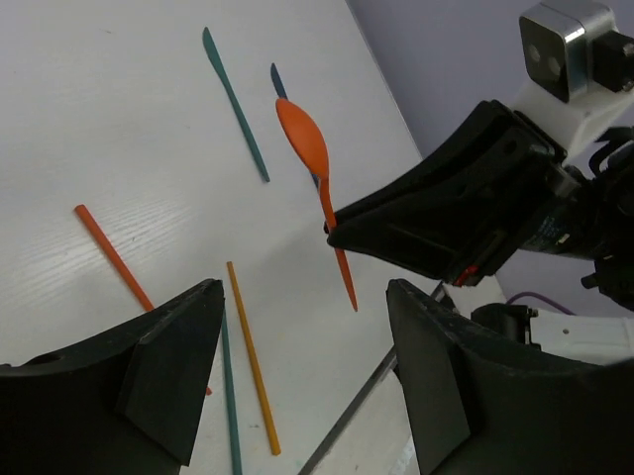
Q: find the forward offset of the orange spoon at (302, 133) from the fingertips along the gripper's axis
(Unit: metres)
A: 0.075
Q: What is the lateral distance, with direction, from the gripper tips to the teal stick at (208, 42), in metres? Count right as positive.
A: -0.118
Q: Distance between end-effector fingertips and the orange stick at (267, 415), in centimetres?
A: 26.2
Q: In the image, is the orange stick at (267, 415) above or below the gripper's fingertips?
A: below
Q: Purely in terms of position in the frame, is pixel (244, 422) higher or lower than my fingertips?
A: lower
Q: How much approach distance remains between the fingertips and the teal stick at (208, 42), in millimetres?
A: 365
